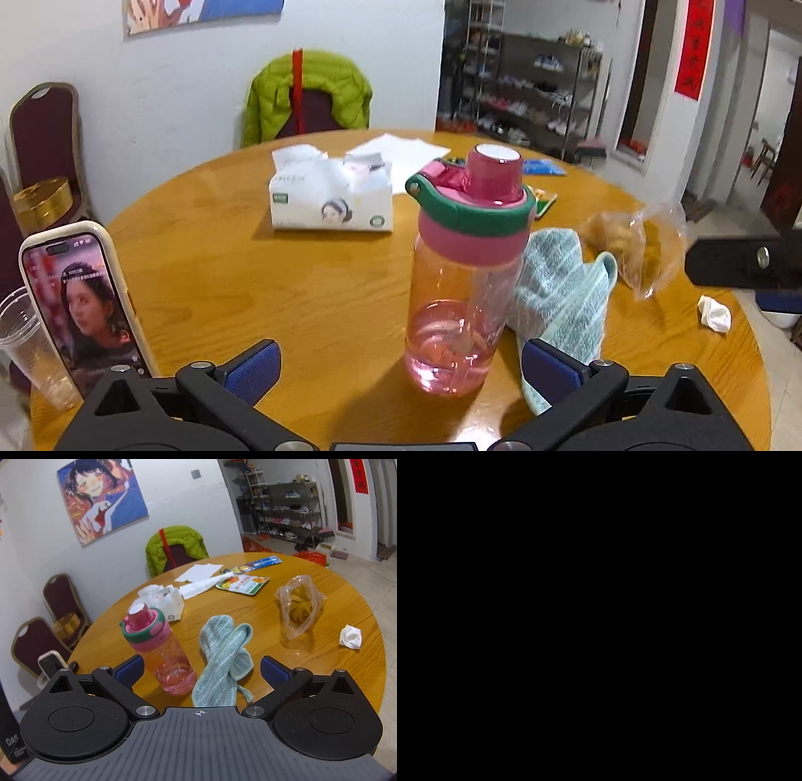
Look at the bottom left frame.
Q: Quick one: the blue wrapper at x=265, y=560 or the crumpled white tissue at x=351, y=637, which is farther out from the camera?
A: The blue wrapper.
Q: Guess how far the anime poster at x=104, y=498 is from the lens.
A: 120 cm.
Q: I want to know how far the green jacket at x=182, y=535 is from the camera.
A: 147 cm.
